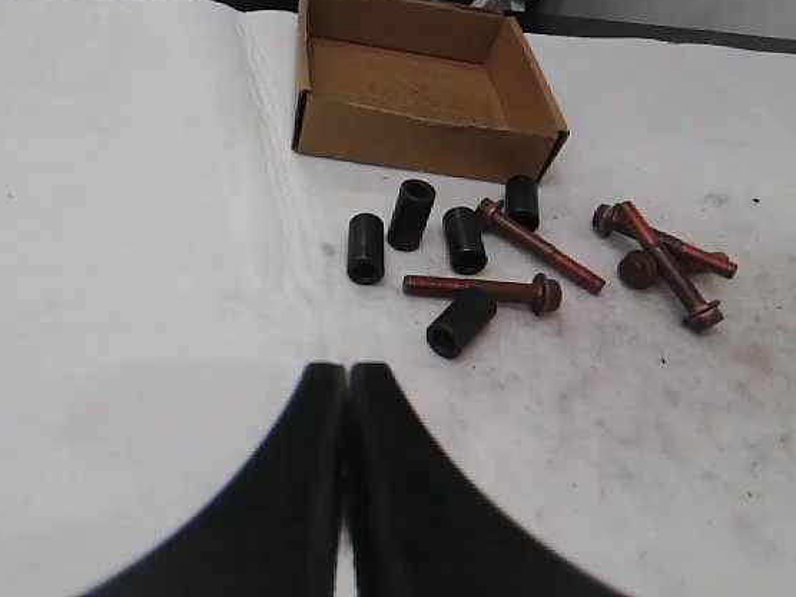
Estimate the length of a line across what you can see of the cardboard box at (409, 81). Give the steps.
Real span ≈ 15.3 cm
Endpoints: (298, 65), (555, 103)
Apparent span = √((555 - 298)² + (103 - 65)²) = 260 px
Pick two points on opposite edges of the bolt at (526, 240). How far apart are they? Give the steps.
Real span ≈ 7.1 cm
Endpoints: (480, 206), (596, 293)
Apparent span = √((596 - 480)² + (293 - 206)²) = 145 px
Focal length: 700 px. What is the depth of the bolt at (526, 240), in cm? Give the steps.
Distance from the camera = focal length × real span / apparent span = 700 × 7.1 / 145 = 34.3 cm
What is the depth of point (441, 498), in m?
0.076
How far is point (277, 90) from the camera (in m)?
0.442
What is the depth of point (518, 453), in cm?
27.3
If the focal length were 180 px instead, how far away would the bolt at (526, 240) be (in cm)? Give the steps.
Distance from the camera = focal length × real span / apparent span = 180 × 7.1 / 145 = 8.8 cm
